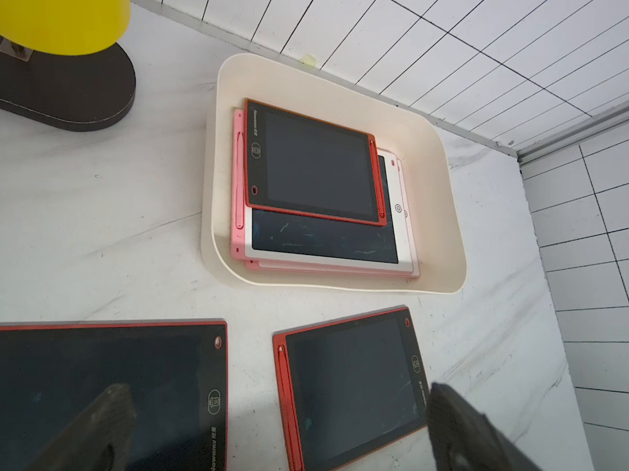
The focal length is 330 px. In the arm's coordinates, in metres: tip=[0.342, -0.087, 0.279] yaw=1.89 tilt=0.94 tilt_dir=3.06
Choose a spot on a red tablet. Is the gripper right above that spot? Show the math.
Red tablet: pixel (351, 377)
Going straight down, the gripper lands at: (142, 365)
Error right in the picture ≈ 0.244 m
Error up in the picture ≈ -0.019 m
Picture right, in the arm's axes = (cos(yaw), sin(yaw)) = (cos(1.89), sin(1.89)) = (-0.314, 0.949)
Picture up, in the arm's axes = (-sin(yaw), cos(yaw)) = (-0.949, -0.314)
Move = error right × picture right + error up × picture up = 0.244 × (-0.314, 0.949) + (-0.019) × (-0.949, -0.314) = (-0.059, 0.238) m
Target = tip + move = (0.342, -0.087) + (-0.059, 0.238) = (0.283, 0.151) m
Distance to move = √((-0.059)² + 0.238²) = 0.245 m
Lined up (within 0.02 m)? 0.245 ≥ 0.02, so no
